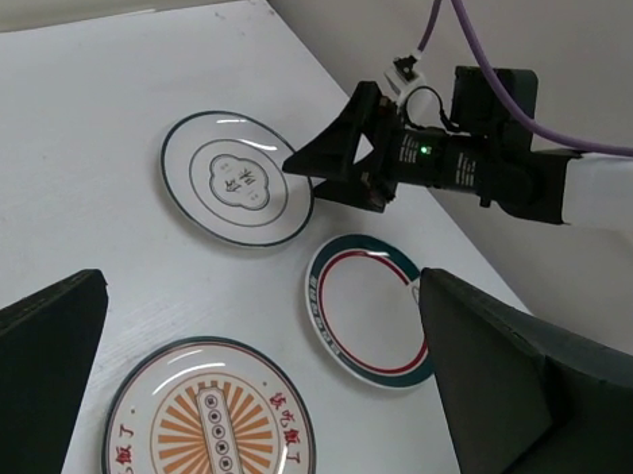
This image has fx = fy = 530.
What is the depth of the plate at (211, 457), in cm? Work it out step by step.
True size ≈ 17.5 cm
Edges: (105, 438), (313, 438)
Size in the image = 313 − 105 = 208 px
Depth = focal length × true size ÷ size in the image = 530 × 17.5 ÷ 208 = 44.6 cm
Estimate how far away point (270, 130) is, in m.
0.644
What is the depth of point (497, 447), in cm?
9.7
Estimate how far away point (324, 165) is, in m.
0.530
